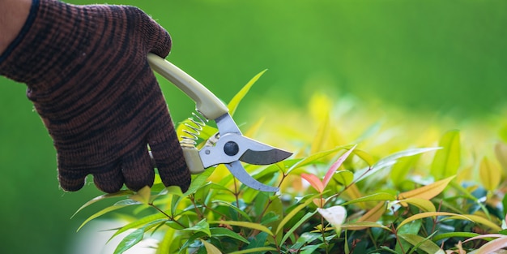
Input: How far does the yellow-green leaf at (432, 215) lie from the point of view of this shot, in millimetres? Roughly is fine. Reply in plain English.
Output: Relative to the camera, the yellow-green leaf at (432, 215) sits at a depth of 748 millimetres.
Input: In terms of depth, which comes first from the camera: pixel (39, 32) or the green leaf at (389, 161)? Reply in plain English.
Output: Between pixel (39, 32) and the green leaf at (389, 161), the lens is nearest to pixel (39, 32).
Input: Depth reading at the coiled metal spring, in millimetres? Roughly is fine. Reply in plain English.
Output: Looking through the camera, the coiled metal spring is about 791 millimetres away.
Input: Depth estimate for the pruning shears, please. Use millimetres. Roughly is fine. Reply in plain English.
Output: By my estimate, the pruning shears are 766 millimetres from the camera.
